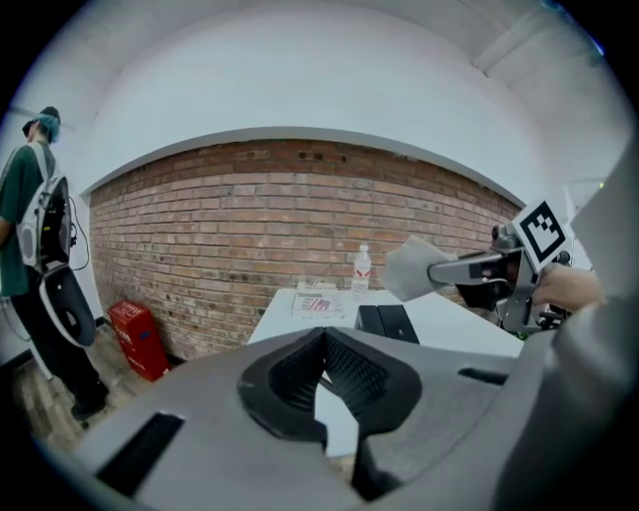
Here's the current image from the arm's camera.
Of the two, the spot at (276, 311) and the spot at (287, 194), the farther is the spot at (287, 194).
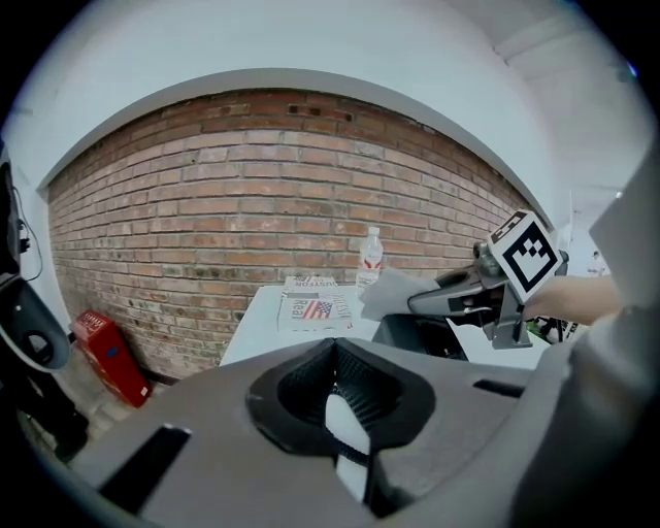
Of the two, the spot at (448, 157) and the spot at (424, 288), the farther is the spot at (448, 157).
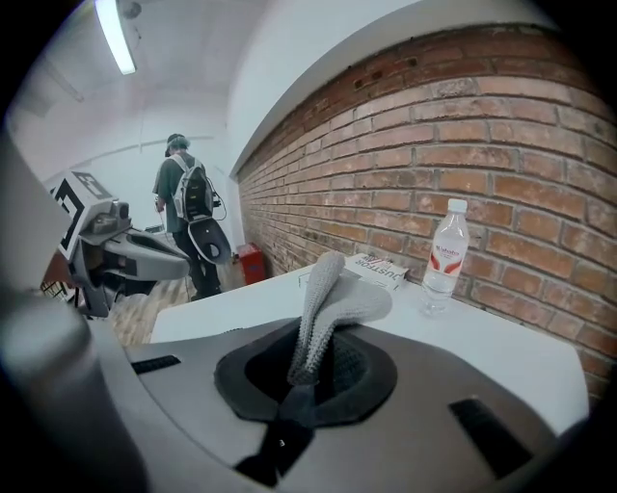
Of the two, the spot at (408, 311) and the spot at (216, 166), the farther is the spot at (216, 166).
